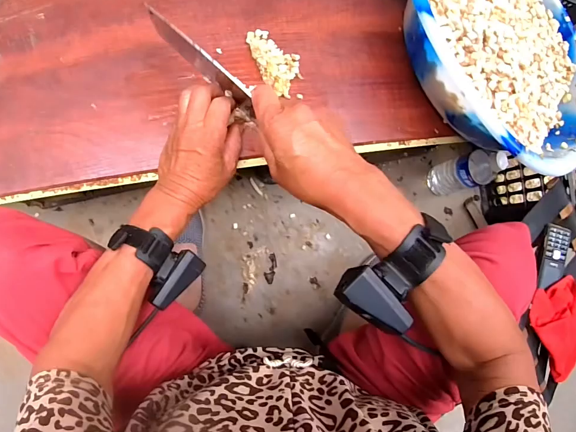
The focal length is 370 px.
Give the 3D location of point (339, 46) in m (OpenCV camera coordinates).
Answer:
(0.078, -0.220, 0.447)

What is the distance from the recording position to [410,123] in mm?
463

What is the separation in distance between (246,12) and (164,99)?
0.530 ft

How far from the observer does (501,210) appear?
0.770m

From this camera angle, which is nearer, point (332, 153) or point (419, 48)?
point (332, 153)

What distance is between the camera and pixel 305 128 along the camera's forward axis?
0.289 m

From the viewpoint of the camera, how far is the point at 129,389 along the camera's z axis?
32.6 cm

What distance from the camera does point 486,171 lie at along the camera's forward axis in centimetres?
63.4

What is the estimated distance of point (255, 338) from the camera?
0.663 meters

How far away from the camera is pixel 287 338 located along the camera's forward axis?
0.673 m

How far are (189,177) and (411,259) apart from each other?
0.733 feet

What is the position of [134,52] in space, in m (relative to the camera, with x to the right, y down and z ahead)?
(-0.180, -0.203, 0.388)

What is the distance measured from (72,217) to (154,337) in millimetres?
396

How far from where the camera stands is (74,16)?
373mm

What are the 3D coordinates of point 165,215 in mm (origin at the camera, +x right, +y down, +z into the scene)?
(-118, 0, 341)

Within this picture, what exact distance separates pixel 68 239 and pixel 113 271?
6.0 cm

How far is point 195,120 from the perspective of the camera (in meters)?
0.345

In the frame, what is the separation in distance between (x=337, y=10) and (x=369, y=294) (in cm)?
38.2

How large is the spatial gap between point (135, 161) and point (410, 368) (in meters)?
0.384
